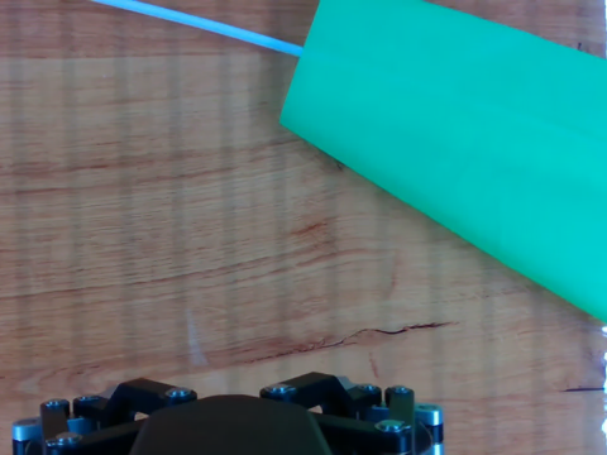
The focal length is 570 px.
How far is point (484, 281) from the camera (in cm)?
45.0
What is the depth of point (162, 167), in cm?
44.5
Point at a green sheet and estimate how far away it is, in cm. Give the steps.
Location: (473, 114)
Endpoints: (442, 223), (548, 42)
Size in pixels = √((548 - 442)² + (223 - 42)²) = 210 px
Real size ≈ 15.0 cm
Distance from the camera = focal length · real size / size in pixels = 570 · 15.0 / 210 = 40.7 cm
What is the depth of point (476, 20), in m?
0.421
